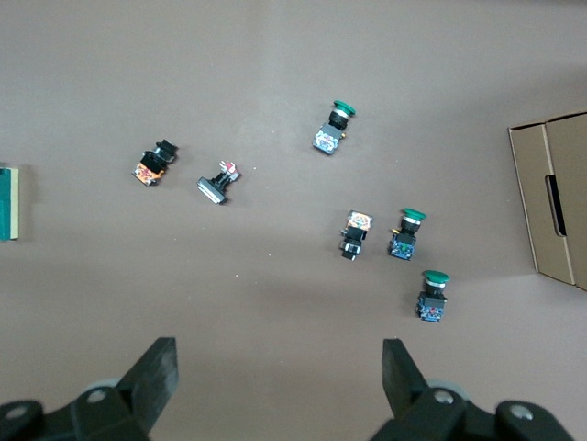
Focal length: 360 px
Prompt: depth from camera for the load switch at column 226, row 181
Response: 22.6 inches.

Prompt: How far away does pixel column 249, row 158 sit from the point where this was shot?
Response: 22.9 inches.

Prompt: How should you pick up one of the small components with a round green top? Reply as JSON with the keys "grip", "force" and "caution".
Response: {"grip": "close the fingers on opposite sides of the body", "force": "gentle", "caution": "avoid pressing the green top or scraping the surface below"}

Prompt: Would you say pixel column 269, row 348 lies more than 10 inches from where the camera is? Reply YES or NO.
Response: YES.

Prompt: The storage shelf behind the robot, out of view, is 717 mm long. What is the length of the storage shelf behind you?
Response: It is 717 mm long.

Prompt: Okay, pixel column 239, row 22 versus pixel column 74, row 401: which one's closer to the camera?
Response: Pixel column 74, row 401.

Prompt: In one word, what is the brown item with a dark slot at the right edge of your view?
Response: Box

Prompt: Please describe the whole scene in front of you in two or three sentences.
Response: Six small components are scattered over a plain grey-beige surface, three of them with green tops and the others lying at various angles. A brown box is partly visible on the right and a teal and pale yellow item on the left. Two dark gripper fingers reach in from the bottom of the view.

